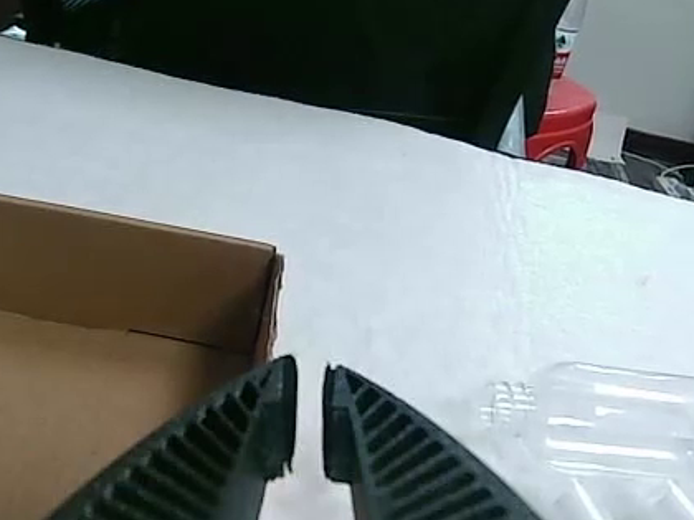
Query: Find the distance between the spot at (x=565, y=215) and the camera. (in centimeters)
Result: 42.0 cm
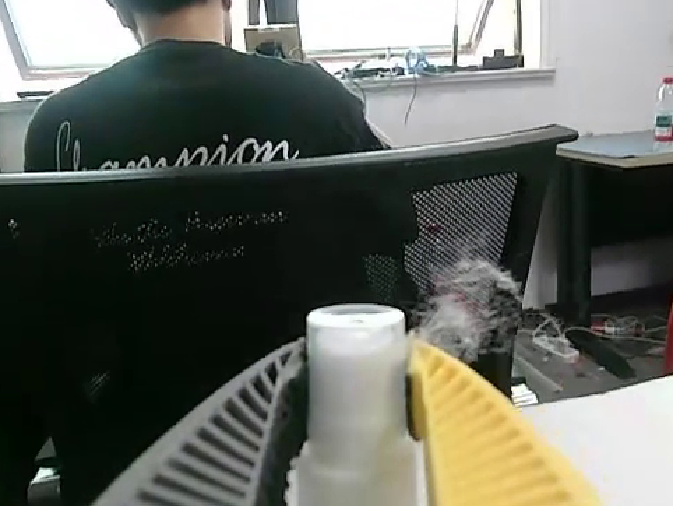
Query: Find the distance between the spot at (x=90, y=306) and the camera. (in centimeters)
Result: 52.3 cm
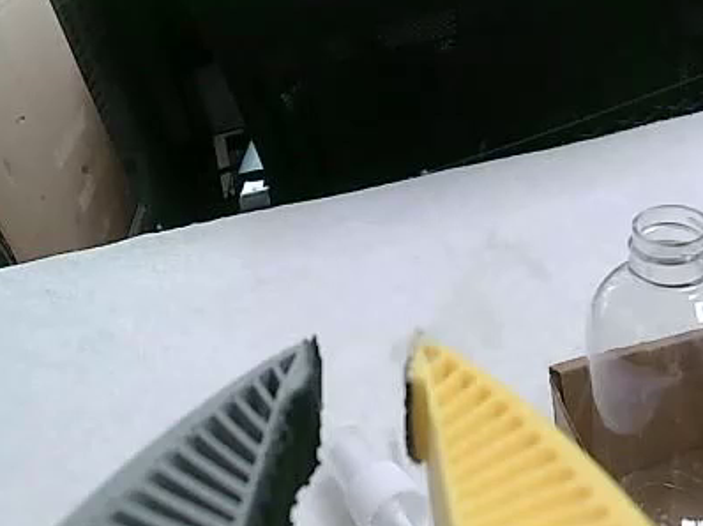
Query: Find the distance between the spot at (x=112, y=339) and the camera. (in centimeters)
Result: 39.9 cm
